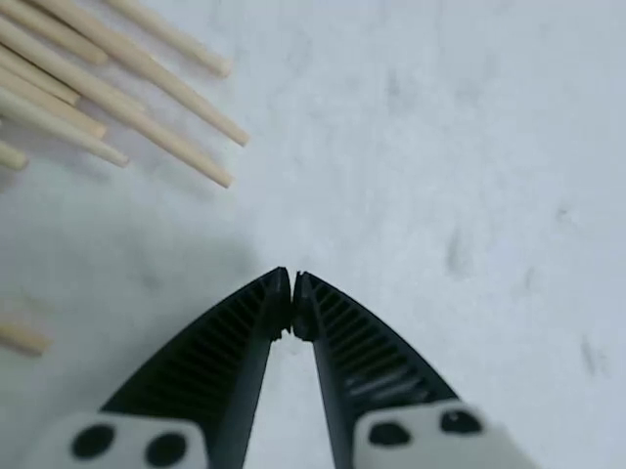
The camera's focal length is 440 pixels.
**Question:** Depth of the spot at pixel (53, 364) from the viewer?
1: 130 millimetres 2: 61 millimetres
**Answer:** 1

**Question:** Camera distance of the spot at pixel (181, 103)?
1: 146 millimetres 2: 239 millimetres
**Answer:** 1

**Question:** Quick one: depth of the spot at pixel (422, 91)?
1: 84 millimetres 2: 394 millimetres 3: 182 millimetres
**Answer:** 3

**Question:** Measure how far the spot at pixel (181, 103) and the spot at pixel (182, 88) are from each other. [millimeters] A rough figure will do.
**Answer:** 5 millimetres.

